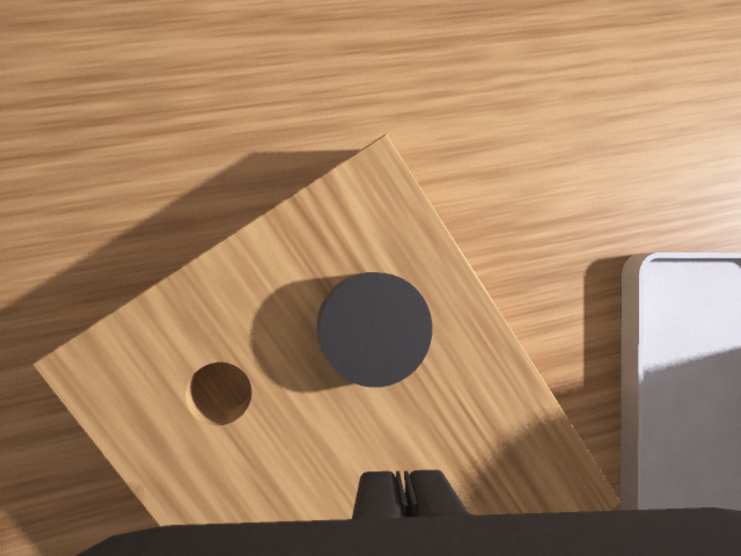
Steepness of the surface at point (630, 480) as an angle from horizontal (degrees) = 90
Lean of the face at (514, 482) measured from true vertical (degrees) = 90
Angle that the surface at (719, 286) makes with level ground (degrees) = 0
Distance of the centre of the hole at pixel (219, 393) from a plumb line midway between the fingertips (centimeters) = 5.3
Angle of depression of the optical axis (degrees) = 79
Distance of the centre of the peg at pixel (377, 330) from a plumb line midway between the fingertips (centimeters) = 4.3
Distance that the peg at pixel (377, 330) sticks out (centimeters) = 1.0
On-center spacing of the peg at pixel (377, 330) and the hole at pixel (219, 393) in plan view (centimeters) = 5.1
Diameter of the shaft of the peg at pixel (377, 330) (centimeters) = 3.5
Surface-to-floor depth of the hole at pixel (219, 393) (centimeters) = 1.9
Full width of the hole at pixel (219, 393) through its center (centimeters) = 2.0
